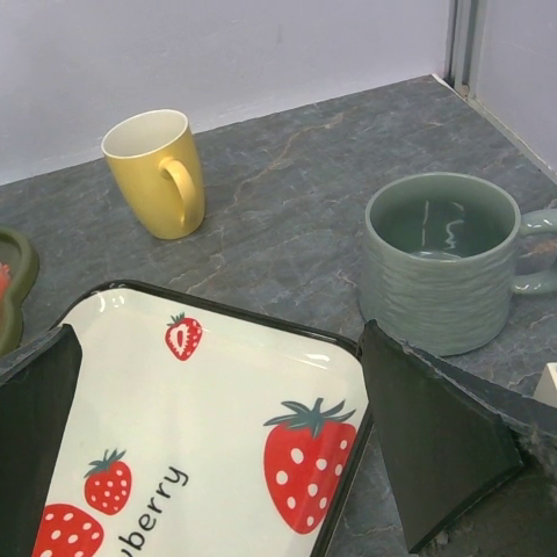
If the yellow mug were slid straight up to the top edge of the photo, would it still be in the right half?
no

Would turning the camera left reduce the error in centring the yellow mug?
yes

